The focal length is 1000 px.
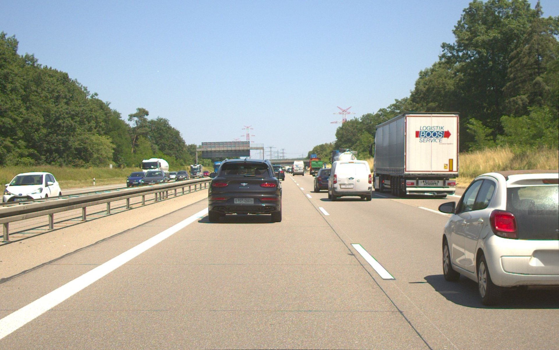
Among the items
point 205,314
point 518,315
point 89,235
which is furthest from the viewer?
point 89,235

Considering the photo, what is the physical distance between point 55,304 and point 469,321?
451cm

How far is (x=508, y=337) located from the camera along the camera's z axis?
897 cm

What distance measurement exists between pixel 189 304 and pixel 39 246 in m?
8.75

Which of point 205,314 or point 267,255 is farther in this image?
point 267,255

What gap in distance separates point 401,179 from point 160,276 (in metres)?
42.5

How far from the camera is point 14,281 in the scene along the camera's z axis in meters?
13.1

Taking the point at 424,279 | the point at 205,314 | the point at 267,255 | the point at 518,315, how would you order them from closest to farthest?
the point at 518,315 < the point at 205,314 < the point at 424,279 < the point at 267,255

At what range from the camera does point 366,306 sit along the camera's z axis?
1090cm

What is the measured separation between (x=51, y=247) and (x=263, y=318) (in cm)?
939

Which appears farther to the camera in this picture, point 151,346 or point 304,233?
point 304,233

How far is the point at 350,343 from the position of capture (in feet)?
28.2

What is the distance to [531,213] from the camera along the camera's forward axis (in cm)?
947

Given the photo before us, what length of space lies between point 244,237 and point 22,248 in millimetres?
4838

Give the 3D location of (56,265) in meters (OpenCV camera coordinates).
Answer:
(-3.39, 1.43, 15.31)

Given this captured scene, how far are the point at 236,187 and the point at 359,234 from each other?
3.50m

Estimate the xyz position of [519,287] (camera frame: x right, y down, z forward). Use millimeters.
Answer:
(2294, 1094, 9474)

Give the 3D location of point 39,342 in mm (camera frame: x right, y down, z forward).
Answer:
(-2071, 1474, 8665)

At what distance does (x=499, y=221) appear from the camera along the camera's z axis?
1071 centimetres

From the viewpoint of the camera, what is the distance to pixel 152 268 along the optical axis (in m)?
14.8

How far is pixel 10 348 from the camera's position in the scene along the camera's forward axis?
837cm

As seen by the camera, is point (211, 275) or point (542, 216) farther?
point (211, 275)

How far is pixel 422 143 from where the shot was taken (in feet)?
150
